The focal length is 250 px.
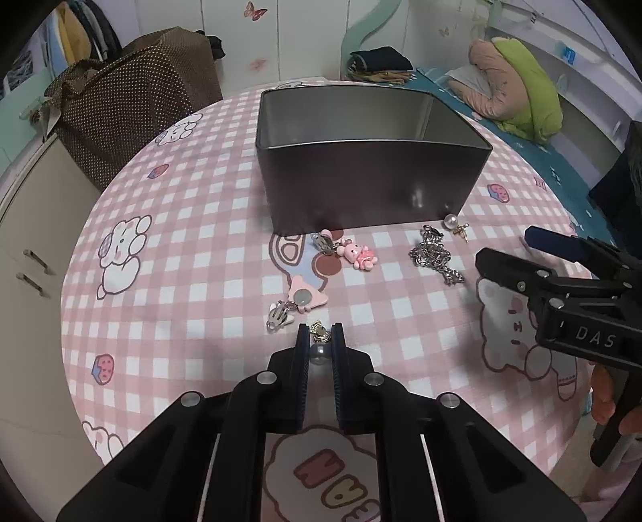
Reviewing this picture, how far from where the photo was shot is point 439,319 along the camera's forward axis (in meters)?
0.134

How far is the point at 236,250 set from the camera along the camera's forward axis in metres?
0.157

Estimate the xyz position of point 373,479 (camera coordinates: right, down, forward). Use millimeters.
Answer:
(25, 104, 89)

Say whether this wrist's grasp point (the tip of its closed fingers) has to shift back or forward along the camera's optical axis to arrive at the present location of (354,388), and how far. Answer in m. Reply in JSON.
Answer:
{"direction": "back", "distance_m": 0.052}

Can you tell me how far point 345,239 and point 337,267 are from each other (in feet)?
0.075

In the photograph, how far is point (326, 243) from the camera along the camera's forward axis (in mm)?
155

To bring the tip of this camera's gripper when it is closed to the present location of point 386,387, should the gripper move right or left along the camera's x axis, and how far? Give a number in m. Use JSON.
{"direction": "right", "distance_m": 0.021}

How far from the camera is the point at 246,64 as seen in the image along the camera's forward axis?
0.998 metres

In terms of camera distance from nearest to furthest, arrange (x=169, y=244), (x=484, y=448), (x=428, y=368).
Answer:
(x=484, y=448) < (x=428, y=368) < (x=169, y=244)

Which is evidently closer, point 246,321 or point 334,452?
point 334,452

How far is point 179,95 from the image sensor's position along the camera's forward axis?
495mm

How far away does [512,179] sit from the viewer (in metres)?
0.211

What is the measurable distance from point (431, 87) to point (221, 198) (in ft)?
5.101

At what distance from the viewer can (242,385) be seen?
0.074m

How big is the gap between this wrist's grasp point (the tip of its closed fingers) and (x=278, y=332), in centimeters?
2.4

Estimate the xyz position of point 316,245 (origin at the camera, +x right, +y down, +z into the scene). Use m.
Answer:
(-0.004, -0.015, 0.159)

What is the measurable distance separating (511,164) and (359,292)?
0.278 m

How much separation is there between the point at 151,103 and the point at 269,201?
708 mm

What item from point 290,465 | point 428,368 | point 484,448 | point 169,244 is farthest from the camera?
point 169,244

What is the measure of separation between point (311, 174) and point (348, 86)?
10.2 centimetres

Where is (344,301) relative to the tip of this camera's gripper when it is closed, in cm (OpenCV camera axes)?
(1.2, -1.7, 1.0)

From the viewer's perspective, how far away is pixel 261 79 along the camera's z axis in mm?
1115

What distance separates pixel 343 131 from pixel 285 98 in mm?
60

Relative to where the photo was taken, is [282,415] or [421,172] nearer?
[282,415]

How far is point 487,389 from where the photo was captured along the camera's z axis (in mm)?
110

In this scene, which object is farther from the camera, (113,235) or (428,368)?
(113,235)

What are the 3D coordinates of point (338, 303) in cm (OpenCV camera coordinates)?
(0.9, 2.0, 14.0)
